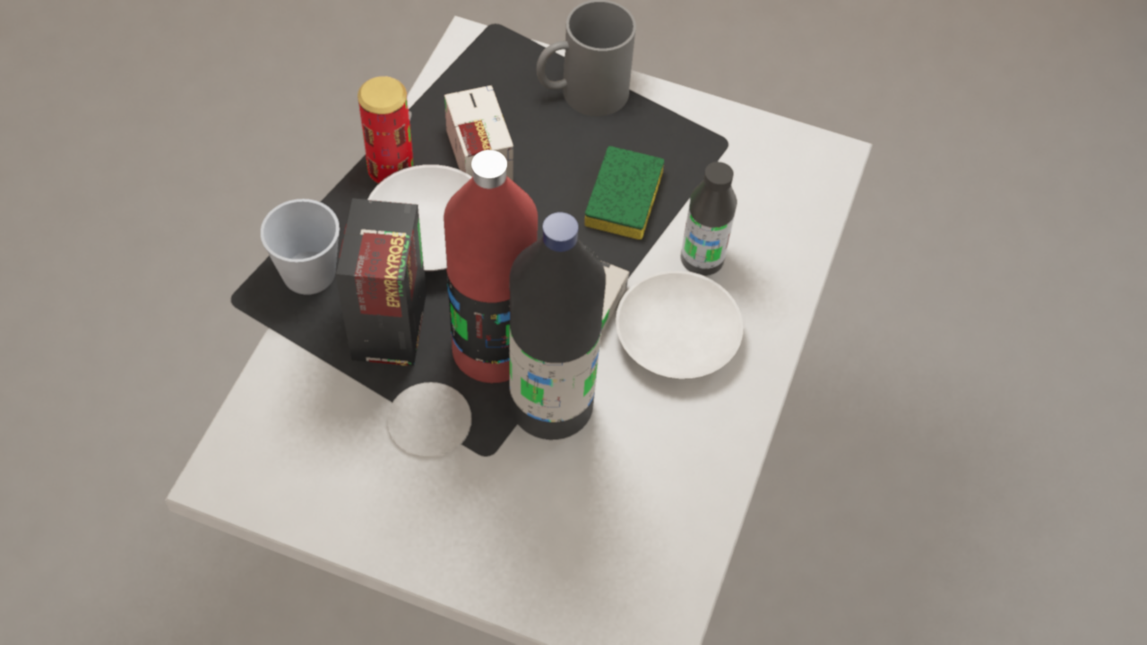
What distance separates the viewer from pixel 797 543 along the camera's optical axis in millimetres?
2149

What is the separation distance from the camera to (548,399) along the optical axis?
4.440 feet

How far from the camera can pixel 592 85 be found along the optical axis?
63.65 inches

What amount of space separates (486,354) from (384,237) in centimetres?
16.0

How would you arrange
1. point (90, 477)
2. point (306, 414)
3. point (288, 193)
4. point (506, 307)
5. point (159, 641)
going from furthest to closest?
1. point (288, 193)
2. point (90, 477)
3. point (159, 641)
4. point (306, 414)
5. point (506, 307)

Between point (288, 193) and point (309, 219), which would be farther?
point (288, 193)

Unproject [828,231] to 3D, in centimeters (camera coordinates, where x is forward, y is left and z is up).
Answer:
(158.3, -29.2, 10.4)

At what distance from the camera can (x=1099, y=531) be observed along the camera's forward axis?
2.18 meters

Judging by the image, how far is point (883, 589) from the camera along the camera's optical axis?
2114 millimetres

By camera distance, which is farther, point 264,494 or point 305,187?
point 305,187

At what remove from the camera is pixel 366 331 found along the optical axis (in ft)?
4.64

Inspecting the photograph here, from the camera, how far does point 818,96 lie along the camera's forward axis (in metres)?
2.65

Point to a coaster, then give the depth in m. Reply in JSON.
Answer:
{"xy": [429, 420], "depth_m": 1.427}

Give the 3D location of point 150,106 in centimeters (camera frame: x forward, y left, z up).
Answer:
(257.3, 78.9, 40.3)

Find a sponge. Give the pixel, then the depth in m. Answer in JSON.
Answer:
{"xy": [624, 193], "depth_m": 1.570}

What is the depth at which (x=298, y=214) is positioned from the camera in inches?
58.72

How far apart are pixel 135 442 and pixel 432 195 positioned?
888 millimetres

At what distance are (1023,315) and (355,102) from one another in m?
1.27

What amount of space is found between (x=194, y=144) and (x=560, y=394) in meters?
1.42
